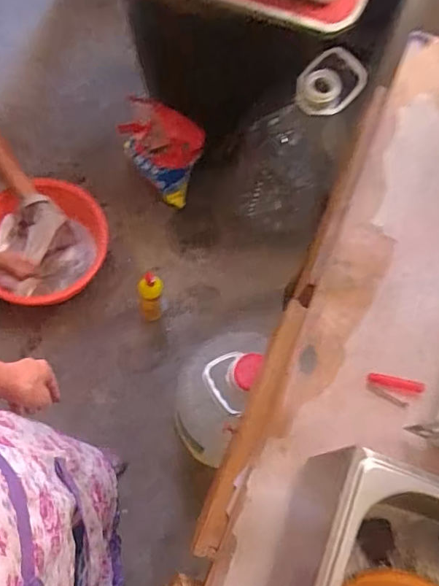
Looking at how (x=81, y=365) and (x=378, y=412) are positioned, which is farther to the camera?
(x=81, y=365)

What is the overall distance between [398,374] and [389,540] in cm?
21.1

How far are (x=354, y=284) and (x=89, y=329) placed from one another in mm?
967

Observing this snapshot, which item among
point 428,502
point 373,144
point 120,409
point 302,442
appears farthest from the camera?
point 120,409

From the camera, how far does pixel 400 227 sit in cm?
67.6

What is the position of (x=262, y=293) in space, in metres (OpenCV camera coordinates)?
(0.120, 0.011, 1.493)

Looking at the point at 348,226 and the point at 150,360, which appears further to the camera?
the point at 150,360

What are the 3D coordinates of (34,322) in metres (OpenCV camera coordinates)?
(-0.567, 0.095, 1.444)

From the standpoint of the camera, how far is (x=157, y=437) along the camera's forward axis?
1283 mm

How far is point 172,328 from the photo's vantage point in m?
1.426

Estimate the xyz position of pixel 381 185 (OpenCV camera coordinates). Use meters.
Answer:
(0.201, -0.129, 0.688)

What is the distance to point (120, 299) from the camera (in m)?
1.442

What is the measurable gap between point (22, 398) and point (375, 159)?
0.547 m

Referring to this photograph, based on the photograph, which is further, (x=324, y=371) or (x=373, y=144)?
(x=373, y=144)

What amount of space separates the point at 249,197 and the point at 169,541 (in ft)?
3.363

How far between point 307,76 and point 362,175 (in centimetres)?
61.8

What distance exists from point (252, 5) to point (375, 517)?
3.438 ft

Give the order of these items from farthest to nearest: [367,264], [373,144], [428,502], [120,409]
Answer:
[120,409] → [373,144] → [367,264] → [428,502]

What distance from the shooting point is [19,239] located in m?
1.378

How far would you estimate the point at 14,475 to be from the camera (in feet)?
1.051

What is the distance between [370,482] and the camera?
37.7cm

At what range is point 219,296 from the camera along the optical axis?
1.498m

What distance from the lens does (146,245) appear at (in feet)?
5.244
